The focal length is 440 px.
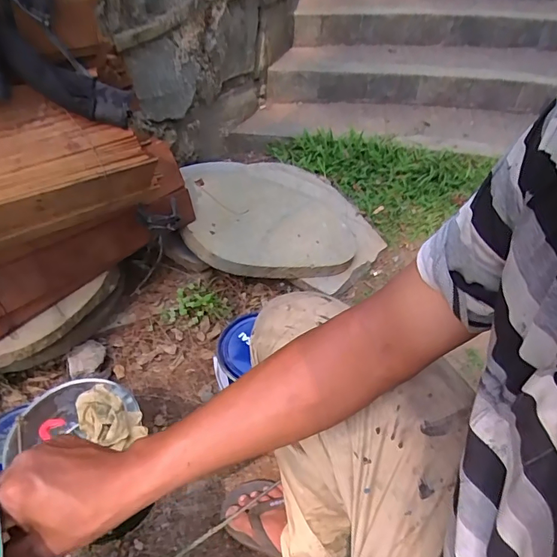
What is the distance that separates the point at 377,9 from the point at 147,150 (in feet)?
6.577

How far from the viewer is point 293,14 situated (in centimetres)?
225.8

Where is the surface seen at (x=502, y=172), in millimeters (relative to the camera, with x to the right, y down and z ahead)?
(157, -75, 310)

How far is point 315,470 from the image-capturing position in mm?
499

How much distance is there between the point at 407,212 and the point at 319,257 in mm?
504

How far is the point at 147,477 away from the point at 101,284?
62.2 cm

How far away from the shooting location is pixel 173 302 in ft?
3.463

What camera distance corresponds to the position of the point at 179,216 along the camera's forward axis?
1039 mm

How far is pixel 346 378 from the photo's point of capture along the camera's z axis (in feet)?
1.273

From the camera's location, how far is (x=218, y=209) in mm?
1161

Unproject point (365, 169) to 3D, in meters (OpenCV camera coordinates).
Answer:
(0.308, -0.386, 1.557)

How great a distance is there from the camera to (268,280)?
1143 mm

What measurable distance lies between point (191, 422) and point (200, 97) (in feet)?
4.323

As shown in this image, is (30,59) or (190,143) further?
(190,143)

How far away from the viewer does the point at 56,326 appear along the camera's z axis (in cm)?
83.1

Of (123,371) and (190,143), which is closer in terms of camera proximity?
(123,371)

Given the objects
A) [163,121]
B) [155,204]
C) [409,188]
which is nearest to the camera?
[155,204]

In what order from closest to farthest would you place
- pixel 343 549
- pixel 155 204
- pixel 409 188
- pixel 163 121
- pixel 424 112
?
pixel 343 549, pixel 155 204, pixel 163 121, pixel 409 188, pixel 424 112

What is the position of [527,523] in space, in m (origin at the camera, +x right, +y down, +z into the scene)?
(0.127, 0.124, 0.224)

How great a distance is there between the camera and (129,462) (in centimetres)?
37.2

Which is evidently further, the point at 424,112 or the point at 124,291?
the point at 424,112

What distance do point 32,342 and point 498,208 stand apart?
0.798m

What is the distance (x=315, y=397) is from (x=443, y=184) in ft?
4.322
